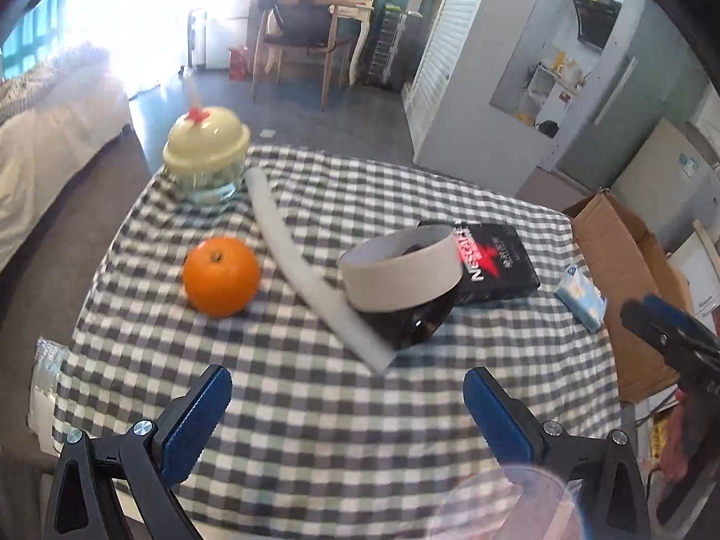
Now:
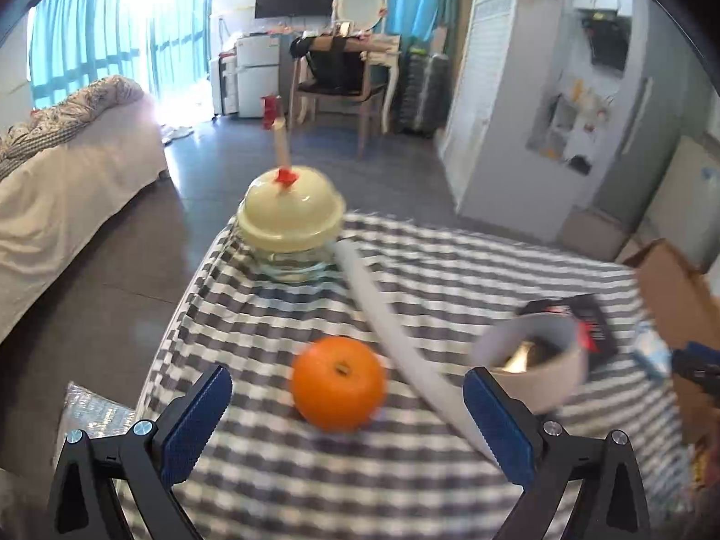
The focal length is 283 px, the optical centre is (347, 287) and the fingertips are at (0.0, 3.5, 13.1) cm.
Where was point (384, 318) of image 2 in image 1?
[275, 228]
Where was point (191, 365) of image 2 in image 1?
[119, 270]
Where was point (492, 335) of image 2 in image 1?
[374, 243]
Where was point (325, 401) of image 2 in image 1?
[201, 285]
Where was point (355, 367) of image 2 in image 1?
[227, 255]
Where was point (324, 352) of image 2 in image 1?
[207, 245]
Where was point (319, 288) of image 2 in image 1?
[226, 206]
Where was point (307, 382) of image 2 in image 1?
[190, 271]
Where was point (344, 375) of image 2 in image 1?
[216, 261]
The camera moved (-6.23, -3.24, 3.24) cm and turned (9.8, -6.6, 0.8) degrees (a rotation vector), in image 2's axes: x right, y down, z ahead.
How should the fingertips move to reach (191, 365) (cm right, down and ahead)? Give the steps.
In image 1: (119, 270)
Lens distortion: too large to triangulate
Depth ≈ 16.8 cm
Right of the camera ≈ -10.7 cm
Down from the camera ≈ 5.4 cm
Offset = (right, down, depth) − fingertips = (-10.7, 5.4, 16.8) − (0.0, 3.5, 13.1) = (-10.7, 1.9, 3.7) cm
Between the fingers? no
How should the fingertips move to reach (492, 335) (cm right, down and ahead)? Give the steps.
In image 1: (374, 243)
Lens distortion: too large to triangulate
Depth ≈ 19.2 cm
Right of the camera ≈ 11.0 cm
Down from the camera ≈ 3.6 cm
Offset = (right, down, depth) − fingertips = (11.0, 3.6, 19.2) − (0.0, 3.5, 13.1) = (11.0, 0.1, 6.1) cm
Between the fingers? no
